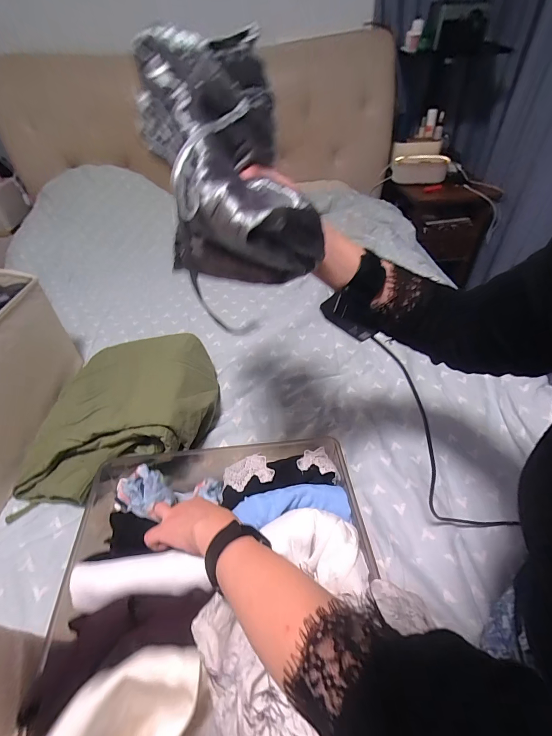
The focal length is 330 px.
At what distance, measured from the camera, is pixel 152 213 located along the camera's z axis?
1333mm

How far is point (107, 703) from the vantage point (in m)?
0.315

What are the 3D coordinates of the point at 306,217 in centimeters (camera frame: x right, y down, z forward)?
(2.5, -12.6, 28.0)

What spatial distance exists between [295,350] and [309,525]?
48.3cm

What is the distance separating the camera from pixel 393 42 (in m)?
1.367

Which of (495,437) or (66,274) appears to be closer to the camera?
(495,437)

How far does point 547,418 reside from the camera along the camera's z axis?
600mm

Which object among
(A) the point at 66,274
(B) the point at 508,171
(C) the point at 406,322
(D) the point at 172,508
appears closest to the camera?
(C) the point at 406,322

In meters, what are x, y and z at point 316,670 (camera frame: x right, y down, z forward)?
(0.022, 0.168, 0.186)

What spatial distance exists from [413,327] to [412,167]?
152.2 cm

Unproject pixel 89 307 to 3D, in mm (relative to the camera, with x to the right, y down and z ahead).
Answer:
(-601, -195, 1077)

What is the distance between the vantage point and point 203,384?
66.4cm

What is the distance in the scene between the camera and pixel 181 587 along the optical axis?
39.2 centimetres

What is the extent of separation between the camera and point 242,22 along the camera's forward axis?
264mm

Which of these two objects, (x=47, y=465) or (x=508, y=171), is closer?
(x=47, y=465)

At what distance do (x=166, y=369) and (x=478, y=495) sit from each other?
0.593 m

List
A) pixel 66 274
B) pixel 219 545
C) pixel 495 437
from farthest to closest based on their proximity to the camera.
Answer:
pixel 66 274 → pixel 495 437 → pixel 219 545

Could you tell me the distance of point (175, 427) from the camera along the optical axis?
0.541 m

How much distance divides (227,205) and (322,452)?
0.390 meters

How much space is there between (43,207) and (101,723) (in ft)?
5.445

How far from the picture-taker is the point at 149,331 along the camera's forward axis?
3.145 feet

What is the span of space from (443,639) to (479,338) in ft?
0.903

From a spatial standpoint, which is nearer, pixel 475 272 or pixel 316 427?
pixel 316 427
